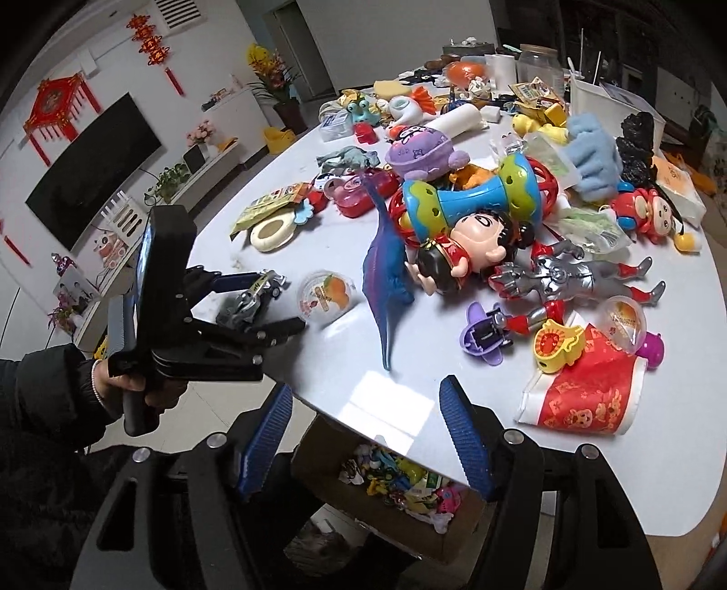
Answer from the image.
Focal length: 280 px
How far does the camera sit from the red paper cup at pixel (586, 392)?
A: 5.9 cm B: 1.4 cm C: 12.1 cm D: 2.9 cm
C
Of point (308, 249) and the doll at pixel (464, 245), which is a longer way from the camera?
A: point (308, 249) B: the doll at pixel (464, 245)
A
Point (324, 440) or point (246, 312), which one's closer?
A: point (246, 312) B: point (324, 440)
A
